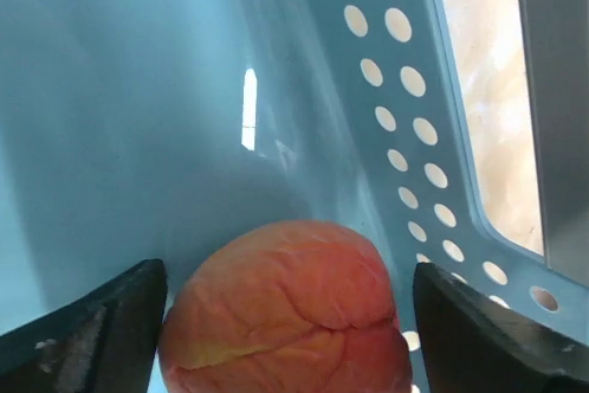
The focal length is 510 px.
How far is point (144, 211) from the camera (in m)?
0.144
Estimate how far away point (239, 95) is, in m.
0.144
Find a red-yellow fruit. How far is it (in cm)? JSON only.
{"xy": [285, 350], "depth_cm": 11.3}
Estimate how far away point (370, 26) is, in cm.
12.4
